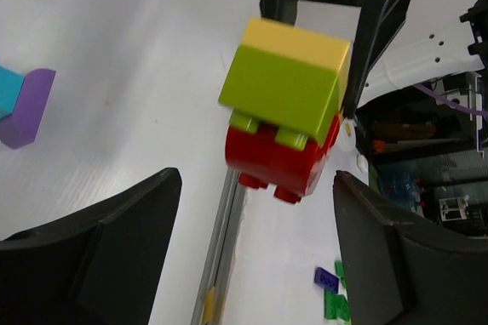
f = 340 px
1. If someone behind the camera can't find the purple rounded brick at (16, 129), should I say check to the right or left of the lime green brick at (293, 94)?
left
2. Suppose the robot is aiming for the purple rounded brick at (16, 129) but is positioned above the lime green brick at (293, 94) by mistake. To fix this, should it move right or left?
left
